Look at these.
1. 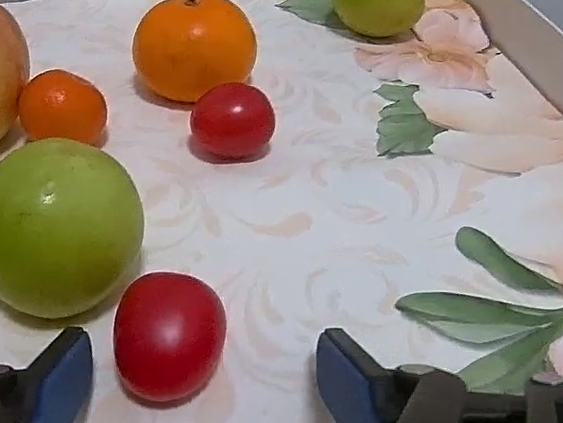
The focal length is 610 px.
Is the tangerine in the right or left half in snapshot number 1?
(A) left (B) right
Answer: (A)
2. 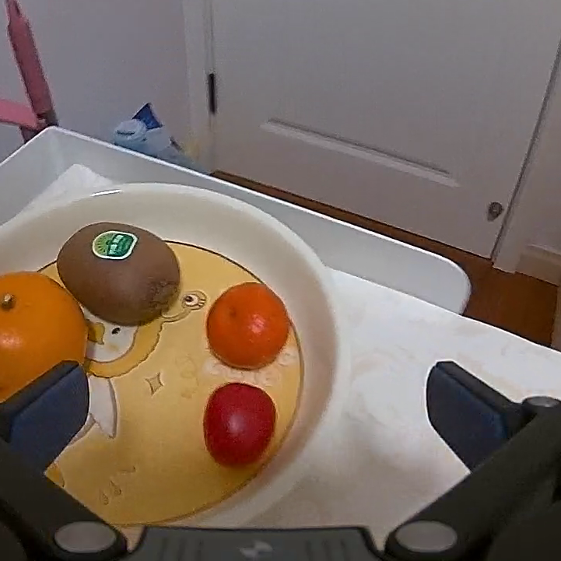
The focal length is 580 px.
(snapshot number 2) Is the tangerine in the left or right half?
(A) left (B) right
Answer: (A)
